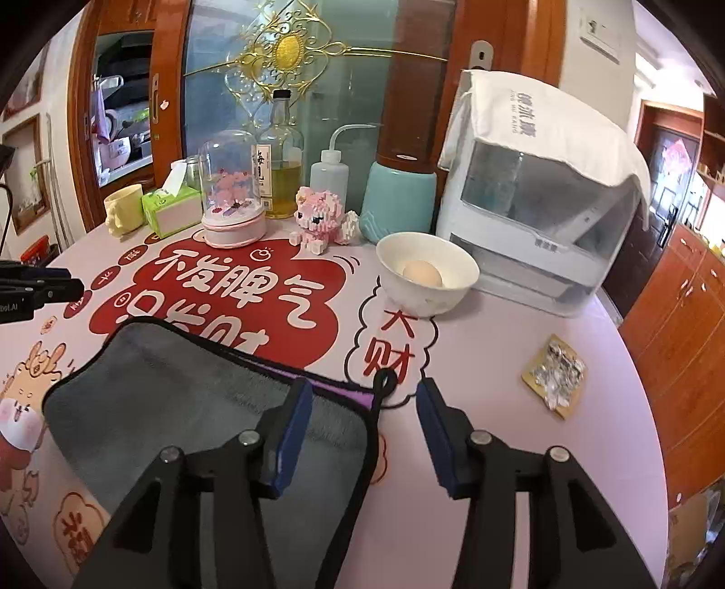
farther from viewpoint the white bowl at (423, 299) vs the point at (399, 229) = The point at (399, 229)
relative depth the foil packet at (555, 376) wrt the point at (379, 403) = 1.4 inches
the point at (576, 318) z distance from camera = 13.7 inches
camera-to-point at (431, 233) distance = 16.5 inches
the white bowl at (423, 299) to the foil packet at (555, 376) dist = 7.1 inches
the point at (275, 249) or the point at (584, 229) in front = The point at (584, 229)
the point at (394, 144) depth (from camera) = 16.9 inches
